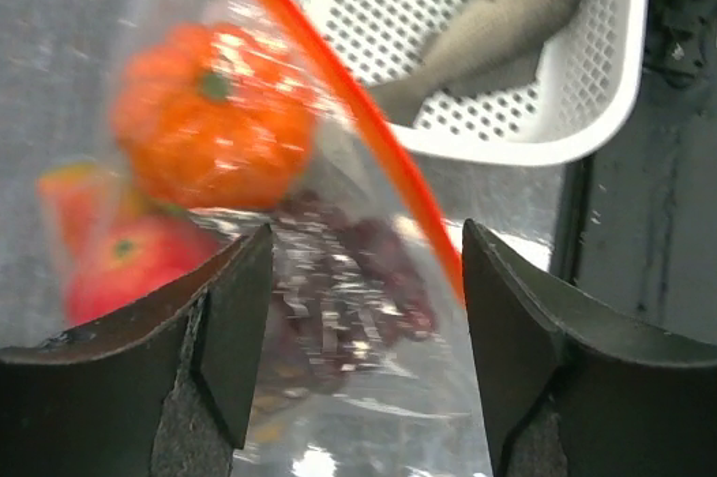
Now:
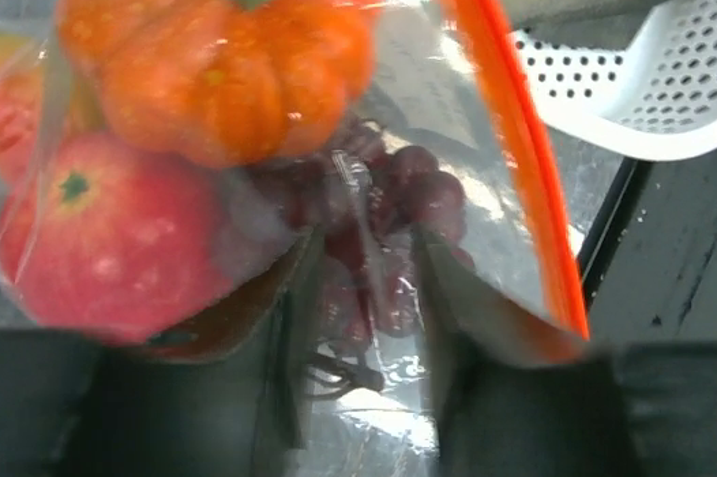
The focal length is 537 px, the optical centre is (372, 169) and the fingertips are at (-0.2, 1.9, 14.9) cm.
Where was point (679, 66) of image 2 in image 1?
[575, 82]
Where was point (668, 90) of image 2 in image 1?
[572, 104]
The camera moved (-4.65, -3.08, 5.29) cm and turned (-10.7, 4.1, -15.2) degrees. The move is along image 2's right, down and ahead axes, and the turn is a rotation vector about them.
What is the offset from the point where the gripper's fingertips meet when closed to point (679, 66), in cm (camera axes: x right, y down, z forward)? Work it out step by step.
Same point in image 1: (575, 82)
Lens distortion: small
Without the rotation = (575, 82) rotated by (10.7, -4.1, 15.2) degrees = (568, 33)
Shift in x = 568 − 679 = -111 px
Pixels from centre = 568 − 372 = 196 px
Depth = (focal length × move right − pixels from centre × move ahead) / shift = (537 × (-4.65) − 196 × 5.29) / (-111) = (-2497.05 − 1036.84) / (-111) = -3533.89 / (-111) = 31.8 cm
Right of the camera ≈ 18.4 cm
Down from the camera ≈ -6.3 cm
Offset = (right, down, depth) − fingertips = (18.4, -6.3, 31.8) − (-0.2, 1.9, 14.9) = (18.6, -8.2, 16.9) cm
If I closed now, would that point be between the fingertips? no
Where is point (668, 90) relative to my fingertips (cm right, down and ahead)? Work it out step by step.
Same point in image 1: (572, 104)
Lens distortion: small
Without the rotation = (572, 104) rotated by (10.7, -4.1, 15.2) degrees = (558, 54)
Shift in x = 558 − 668 = -110 px
Pixels from centre = 558 − 372 = 186 px
Depth = (focal length × move right − pixels from centre × move ahead) / shift = (537 × (-4.65) − 186 × 5.29) / (-110) = (-2497.05 − 983.94) / (-110) = -3480.99 / (-110) = 31.6 cm
Right of the camera ≈ 17.7 cm
Down from the camera ≈ -4.7 cm
Offset = (right, down, depth) − fingertips = (17.7, -4.7, 31.6) − (-0.2, 1.9, 14.9) = (17.9, -6.6, 16.7) cm
If I closed now, would that point be between the fingertips? no
